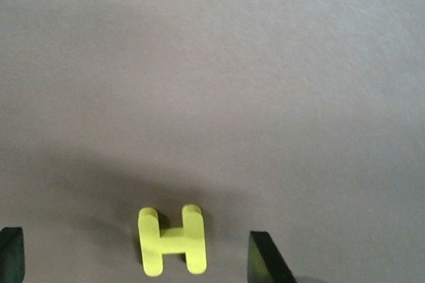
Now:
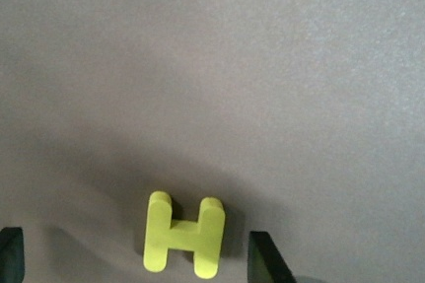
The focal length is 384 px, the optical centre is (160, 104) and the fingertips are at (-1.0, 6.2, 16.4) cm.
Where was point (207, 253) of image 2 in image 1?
[196, 252]
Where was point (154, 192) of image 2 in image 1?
[141, 209]
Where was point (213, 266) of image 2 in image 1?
[203, 262]
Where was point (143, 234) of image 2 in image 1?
[138, 244]
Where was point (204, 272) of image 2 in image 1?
[196, 268]
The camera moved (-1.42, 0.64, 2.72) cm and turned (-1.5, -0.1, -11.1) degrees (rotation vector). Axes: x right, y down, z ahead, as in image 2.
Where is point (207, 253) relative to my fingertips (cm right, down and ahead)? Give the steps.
Same point in image 1: (196, 252)
Lens distortion: small
Corrected for the turn = (196, 252) rotated by (1.5, 0.1, 11.1) degrees = (168, 245)
Shift in x = 168 - 207 = -39 px
Pixels from centre = 168 - 160 = 8 px
Depth = (focal length * move right - pixels from centre * move ahead) / shift = (384 * (-1.42) - 8 * 2.72) / (-39) = (-545.28 - 21.76) / (-39) = -567.04 / (-39) = 14.5 cm
Right of the camera = (x - centre x) * depth / focal length = (207 - 160) * 14.5 / 384 = 1.8 cm
Down from the camera = (y - centre y) * depth / focal length = (253 - 104) * 14.5 / 384 = 5.6 cm
Offset = (right, down, depth) - fingertips = (1.8, 5.6, 14.5) - (-1.0, 6.2, 16.4) = (2.8, -0.6, -1.9) cm
Between the fingers? maybe
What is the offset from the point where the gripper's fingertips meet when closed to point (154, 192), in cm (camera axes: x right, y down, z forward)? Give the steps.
Same point in image 1: (141, 209)
Lens distortion: small
Corrected for the turn = (141, 209) rotated by (1.5, 0.1, 11.1) degrees = (123, 193)
Shift in x = 123 - 154 = -31 px
Pixels from centre = 123 - 160 = -37 px
Depth = (focal length * move right - pixels from centre * move ahead) / shift = (384 * (-1.42) - (-37) * 2.72) / (-31) = (-545.28 - (-100.64)) / (-31) = -444.64 / (-31) = 14.3 cm
Right of the camera = (x - centre x) * depth / focal length = (154 - 160) * 14.3 / 384 = -0.2 cm
Down from the camera = (y - centre y) * depth / focal length = (192 - 104) * 14.3 / 384 = 3.3 cm
Offset = (right, down, depth) - fingertips = (-0.2, 3.3, 14.3) - (-1.0, 6.2, 16.4) = (0.8, -2.9, -2.1) cm
Between the fingers? no
